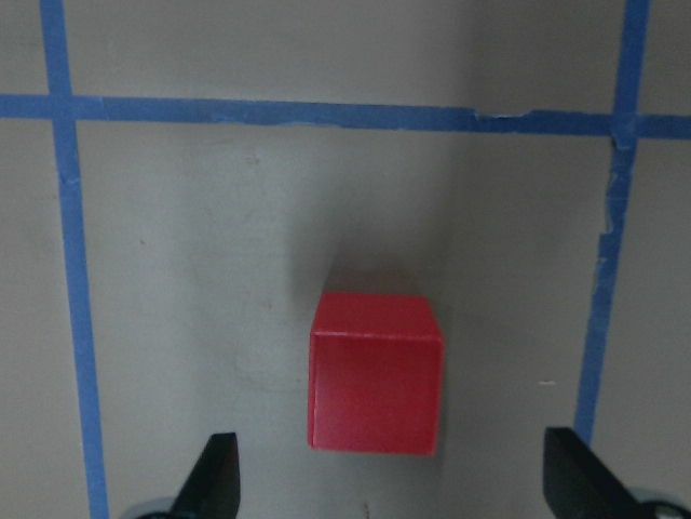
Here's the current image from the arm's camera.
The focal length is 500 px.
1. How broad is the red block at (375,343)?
Approx. 47 mm
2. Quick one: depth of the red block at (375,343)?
Approx. 179 mm
